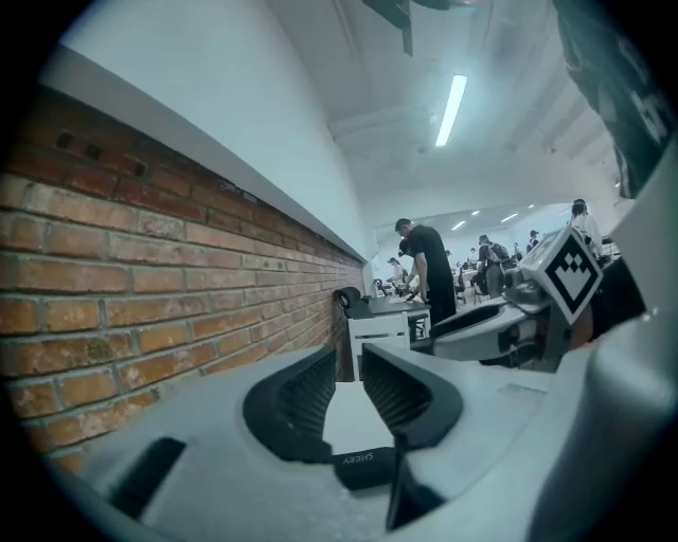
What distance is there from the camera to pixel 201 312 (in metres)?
0.304

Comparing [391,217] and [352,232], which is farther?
[391,217]

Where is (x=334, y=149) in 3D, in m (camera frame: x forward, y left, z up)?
(1.576, 0.100, 1.350)

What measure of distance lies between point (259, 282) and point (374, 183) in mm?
3230

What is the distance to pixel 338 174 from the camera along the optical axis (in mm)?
1528

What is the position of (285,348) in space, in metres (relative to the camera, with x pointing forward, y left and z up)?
(0.580, 0.230, -0.323)

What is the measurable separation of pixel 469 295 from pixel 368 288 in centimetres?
306.6

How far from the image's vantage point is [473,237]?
3.957 metres

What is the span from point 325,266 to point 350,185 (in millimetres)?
1666

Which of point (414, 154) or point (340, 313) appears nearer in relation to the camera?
point (340, 313)

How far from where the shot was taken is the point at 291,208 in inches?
24.58

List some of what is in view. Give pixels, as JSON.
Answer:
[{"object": "case", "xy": [366, 466]}]

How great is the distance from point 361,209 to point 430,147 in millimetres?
1659

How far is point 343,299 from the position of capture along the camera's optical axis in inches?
46.91

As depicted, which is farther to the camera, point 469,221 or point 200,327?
point 469,221

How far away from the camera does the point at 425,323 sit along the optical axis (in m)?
1.396

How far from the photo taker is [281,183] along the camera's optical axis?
0.484 metres

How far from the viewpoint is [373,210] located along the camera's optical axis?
10.033 ft
